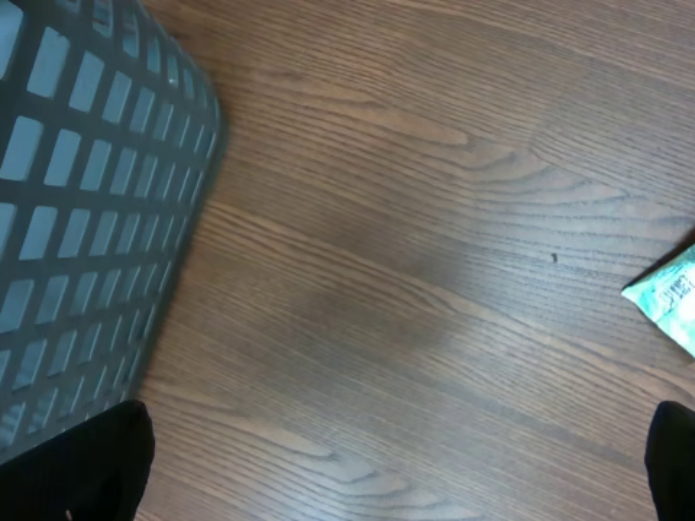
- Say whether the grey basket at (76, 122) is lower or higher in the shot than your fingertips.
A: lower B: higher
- B
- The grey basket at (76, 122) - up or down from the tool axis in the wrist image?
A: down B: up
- B
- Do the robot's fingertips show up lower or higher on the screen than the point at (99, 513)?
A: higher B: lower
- A
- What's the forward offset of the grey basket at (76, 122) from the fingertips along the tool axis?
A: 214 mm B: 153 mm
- B
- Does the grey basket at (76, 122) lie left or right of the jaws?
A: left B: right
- A
